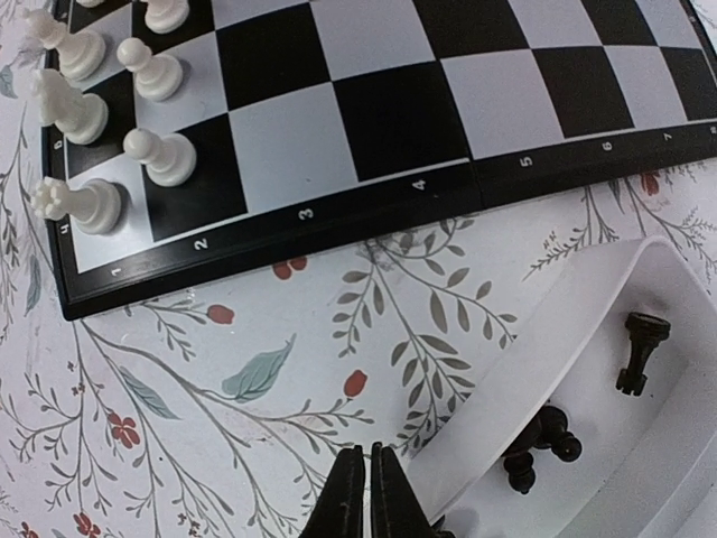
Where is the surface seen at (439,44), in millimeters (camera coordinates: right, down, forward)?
(24, -67, 101)

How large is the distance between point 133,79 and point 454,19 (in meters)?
0.106

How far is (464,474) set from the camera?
8.6 cm

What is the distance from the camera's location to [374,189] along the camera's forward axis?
10.1 centimetres

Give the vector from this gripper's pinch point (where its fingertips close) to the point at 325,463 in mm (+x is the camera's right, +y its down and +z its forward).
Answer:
(-13, 15, 26)

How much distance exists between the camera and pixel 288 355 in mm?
119

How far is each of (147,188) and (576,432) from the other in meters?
0.168

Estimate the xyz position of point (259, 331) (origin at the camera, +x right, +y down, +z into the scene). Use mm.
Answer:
(-32, 21, 119)

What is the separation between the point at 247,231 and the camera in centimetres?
10.2

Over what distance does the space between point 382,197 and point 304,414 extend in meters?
0.073

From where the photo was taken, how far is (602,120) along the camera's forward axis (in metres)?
0.100

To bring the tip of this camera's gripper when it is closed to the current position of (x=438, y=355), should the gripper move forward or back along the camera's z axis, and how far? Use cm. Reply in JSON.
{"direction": "forward", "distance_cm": 2.5}

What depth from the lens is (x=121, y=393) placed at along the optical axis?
0.119 metres

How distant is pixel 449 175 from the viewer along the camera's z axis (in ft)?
0.332

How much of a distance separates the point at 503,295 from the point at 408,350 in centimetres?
3.6

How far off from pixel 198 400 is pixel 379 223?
0.086m

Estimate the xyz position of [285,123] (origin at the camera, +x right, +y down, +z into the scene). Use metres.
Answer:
(-0.021, -0.040, 0.101)

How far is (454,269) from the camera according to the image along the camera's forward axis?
11.8 cm

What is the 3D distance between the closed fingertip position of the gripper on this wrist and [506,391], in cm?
4.4

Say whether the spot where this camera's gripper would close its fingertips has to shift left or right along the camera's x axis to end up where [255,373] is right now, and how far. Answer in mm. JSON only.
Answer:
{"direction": "left", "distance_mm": 35}

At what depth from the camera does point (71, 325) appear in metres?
0.119

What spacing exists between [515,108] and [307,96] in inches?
2.41
